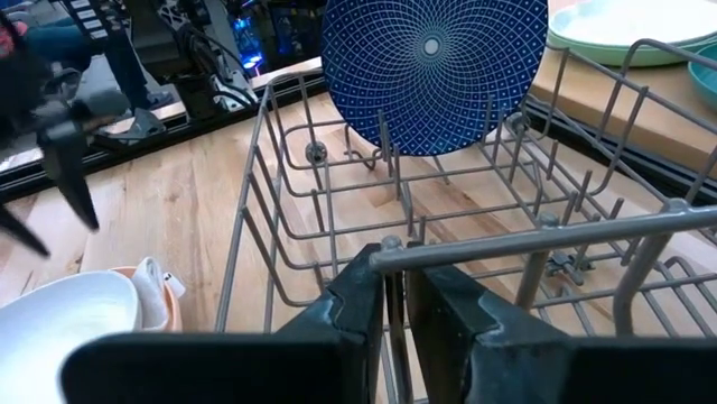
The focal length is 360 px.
In image coordinates, the white plate at (83, 308) lies on the following side of the gripper: left.
Sliding the patterned blue round plate at (427, 57) over to the white plate at (83, 308) would move it in the image in this vertical direction: down.
For the white plate at (83, 308) to get to the patterned blue round plate at (427, 57), it must be dragged across the image to the right.
